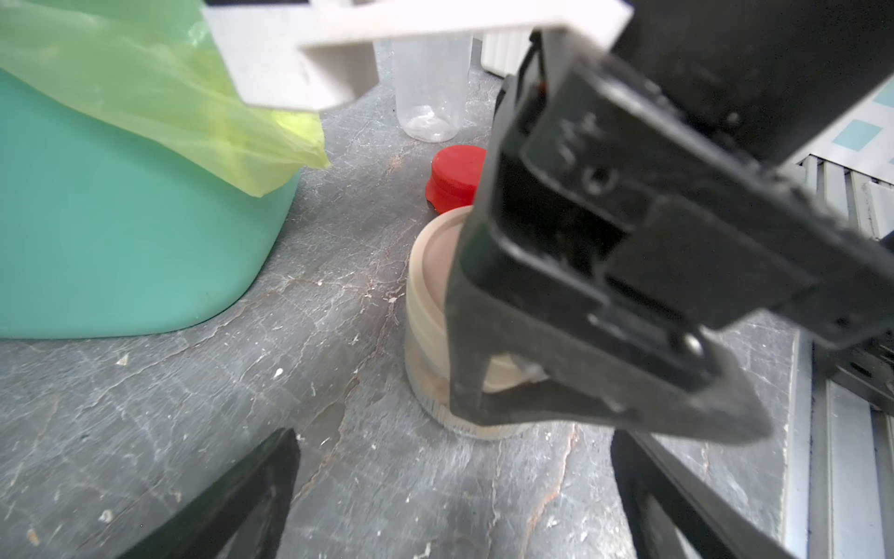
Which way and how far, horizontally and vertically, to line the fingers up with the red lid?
Right by 6 mm, then up by 46 mm
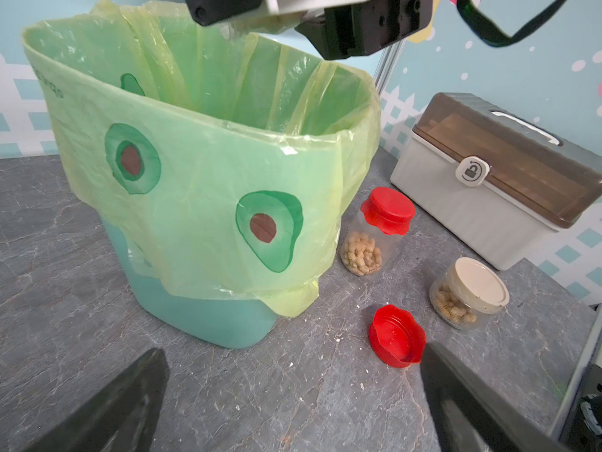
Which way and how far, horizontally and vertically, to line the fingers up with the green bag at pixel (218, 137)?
Left by 33 mm, then up by 67 mm
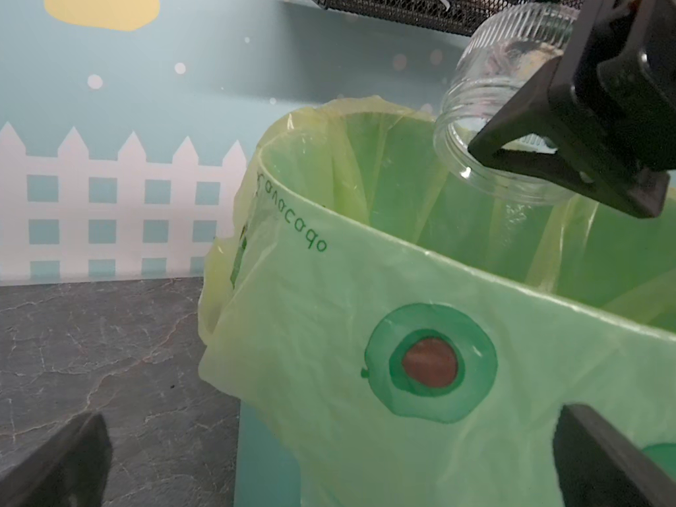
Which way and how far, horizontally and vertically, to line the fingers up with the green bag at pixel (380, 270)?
Right by 17 mm, then up by 4 mm
